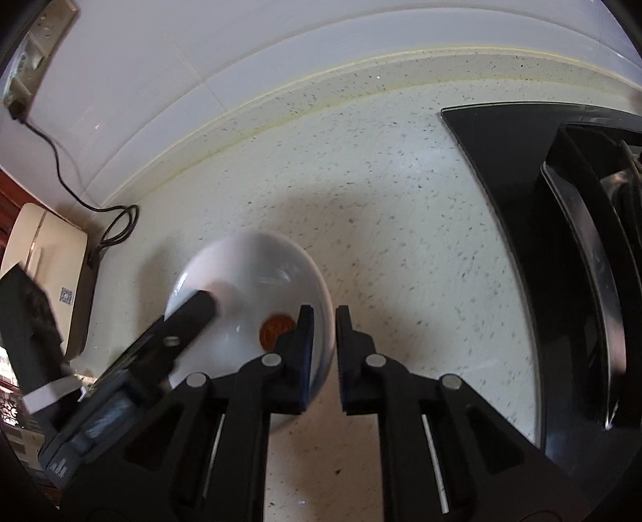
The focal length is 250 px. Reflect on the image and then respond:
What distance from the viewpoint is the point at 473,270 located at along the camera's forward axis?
0.465 ft

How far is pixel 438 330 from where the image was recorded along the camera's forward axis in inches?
5.35

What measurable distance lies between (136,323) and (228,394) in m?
0.258

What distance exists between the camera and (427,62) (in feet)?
0.642

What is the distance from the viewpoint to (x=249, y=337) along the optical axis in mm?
157

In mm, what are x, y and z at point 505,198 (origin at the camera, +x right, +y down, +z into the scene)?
(135, -41, 143)

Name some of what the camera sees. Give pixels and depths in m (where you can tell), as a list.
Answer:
- countertop (401, 225): 0.171 m
- black glass stovetop (561, 225)
- white tiled wall (201, 60): 0.183 m
- bowl (248, 281)
- black cable (116, 225)
- beige appliance (52, 273)

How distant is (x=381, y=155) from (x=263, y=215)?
0.388 ft

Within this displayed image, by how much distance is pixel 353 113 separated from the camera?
0.775 feet

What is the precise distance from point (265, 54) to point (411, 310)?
278 millimetres

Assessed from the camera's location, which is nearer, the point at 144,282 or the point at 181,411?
the point at 181,411

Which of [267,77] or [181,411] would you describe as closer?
[181,411]

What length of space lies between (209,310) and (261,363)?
2.64 inches

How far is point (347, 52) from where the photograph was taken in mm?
198

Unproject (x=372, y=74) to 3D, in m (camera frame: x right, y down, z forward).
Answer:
(0.054, -0.198, 0.217)

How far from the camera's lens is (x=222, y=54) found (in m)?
0.183

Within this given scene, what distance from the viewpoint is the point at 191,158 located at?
29.9cm

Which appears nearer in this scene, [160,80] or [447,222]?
[447,222]
